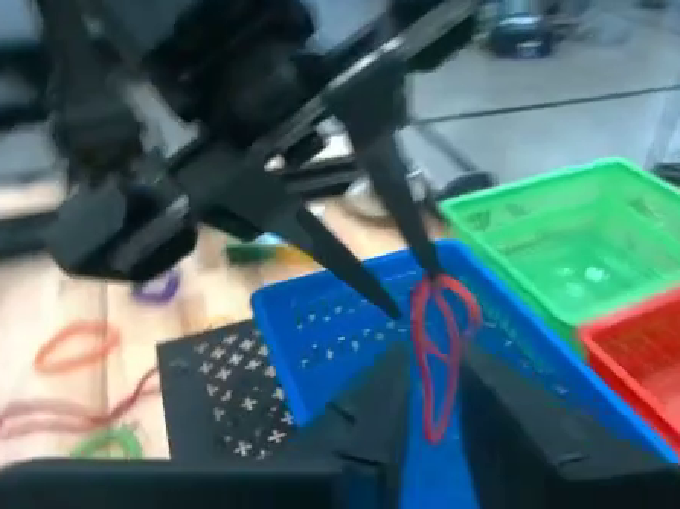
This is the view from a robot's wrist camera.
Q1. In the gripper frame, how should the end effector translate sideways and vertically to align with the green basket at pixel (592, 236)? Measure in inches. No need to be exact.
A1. right by 5 in, then down by 2 in

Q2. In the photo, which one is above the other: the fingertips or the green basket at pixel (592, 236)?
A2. the green basket at pixel (592, 236)

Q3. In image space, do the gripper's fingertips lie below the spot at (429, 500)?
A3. nope

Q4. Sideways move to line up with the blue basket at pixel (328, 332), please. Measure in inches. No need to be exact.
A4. left by 2 in

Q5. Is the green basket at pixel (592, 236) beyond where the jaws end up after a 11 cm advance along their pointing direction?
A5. yep

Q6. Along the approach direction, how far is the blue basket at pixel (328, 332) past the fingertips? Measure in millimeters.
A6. around 132 mm

